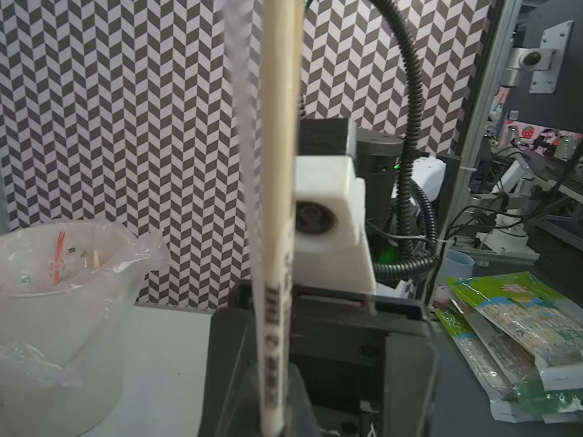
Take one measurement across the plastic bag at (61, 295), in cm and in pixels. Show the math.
Actual size ≈ 22.5 cm
Endpoints: (58, 221), (66, 386)
Apparent size = sqrt((66 - 58)^2 + (386 - 221)^2) = 165 px
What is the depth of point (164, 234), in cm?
72.3
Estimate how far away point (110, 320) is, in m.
0.416
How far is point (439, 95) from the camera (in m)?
0.653
